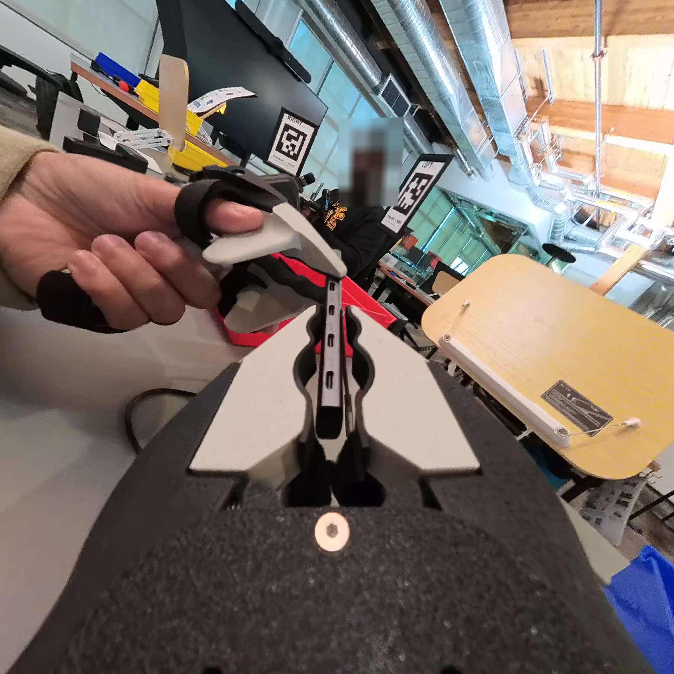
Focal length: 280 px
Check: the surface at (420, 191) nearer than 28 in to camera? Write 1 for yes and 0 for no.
0

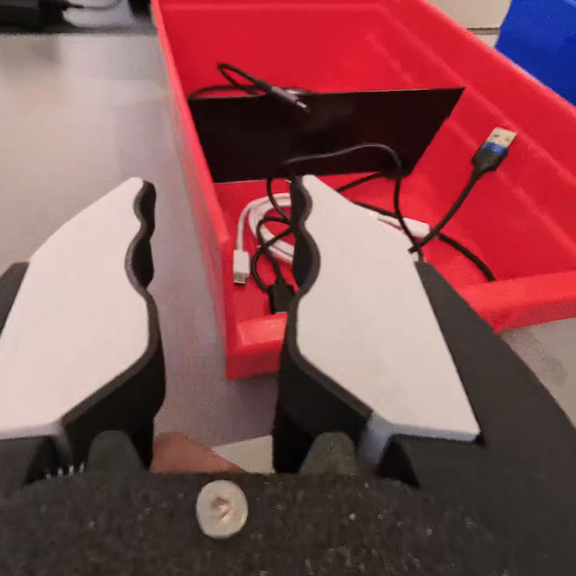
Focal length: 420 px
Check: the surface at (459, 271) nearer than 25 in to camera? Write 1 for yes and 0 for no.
1

